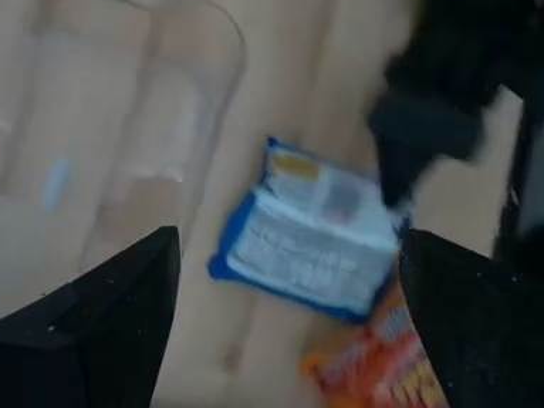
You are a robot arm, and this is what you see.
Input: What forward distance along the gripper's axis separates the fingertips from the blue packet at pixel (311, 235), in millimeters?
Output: 212 mm.
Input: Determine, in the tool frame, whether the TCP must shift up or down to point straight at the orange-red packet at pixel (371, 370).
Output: Down.
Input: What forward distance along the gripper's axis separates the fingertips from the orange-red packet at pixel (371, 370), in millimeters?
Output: 178 mm.
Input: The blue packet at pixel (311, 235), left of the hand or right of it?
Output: Right.
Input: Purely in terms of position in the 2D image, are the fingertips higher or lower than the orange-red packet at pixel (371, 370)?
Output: Higher.
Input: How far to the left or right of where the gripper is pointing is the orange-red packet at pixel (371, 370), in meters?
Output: Right 0.079 m.
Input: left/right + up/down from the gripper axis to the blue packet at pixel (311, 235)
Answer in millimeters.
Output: Right 33 mm, down 109 mm.
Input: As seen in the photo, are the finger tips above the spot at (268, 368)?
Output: Yes.
